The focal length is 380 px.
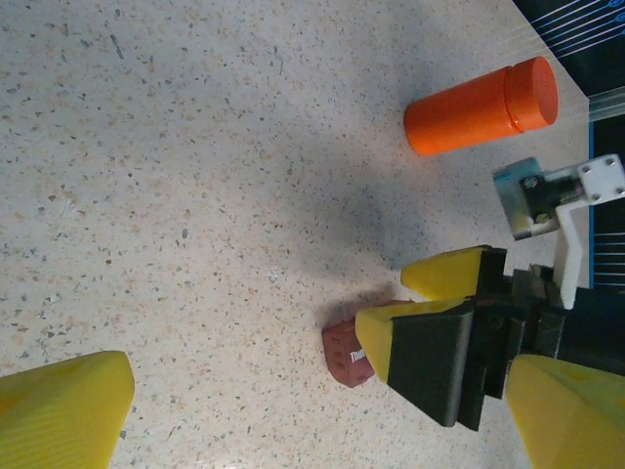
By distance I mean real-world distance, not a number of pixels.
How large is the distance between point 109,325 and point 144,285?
0.081ft

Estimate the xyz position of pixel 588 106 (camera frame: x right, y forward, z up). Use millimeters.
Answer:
(519, 707, 241)

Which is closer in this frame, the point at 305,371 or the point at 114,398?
the point at 114,398

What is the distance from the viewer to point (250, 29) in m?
0.247

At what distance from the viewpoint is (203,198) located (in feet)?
0.725

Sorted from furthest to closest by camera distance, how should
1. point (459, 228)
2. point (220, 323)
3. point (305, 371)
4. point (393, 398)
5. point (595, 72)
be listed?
point (595, 72), point (459, 228), point (393, 398), point (305, 371), point (220, 323)

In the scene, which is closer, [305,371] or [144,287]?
[144,287]

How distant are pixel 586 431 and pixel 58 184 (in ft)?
0.685

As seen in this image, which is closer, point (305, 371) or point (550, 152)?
point (305, 371)

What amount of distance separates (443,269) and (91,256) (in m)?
0.233

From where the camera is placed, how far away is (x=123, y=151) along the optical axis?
0.639 ft

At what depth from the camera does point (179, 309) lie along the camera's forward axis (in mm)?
208

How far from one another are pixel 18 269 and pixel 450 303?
0.199 m

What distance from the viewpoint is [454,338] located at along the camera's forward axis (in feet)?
0.556

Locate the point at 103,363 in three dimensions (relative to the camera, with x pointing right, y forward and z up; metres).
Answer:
(-0.047, 0.084, -0.029)

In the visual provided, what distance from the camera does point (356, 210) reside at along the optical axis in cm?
30.0

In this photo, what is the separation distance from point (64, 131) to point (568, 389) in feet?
0.699

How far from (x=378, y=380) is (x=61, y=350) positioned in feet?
0.734

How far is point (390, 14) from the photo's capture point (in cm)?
34.2

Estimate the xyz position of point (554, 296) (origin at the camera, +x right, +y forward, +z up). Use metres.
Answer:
(0.118, 0.183, -0.030)

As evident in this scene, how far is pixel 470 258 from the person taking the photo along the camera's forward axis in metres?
0.277

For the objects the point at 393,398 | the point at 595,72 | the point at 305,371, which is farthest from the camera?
the point at 595,72

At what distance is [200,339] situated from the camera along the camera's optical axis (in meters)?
0.215
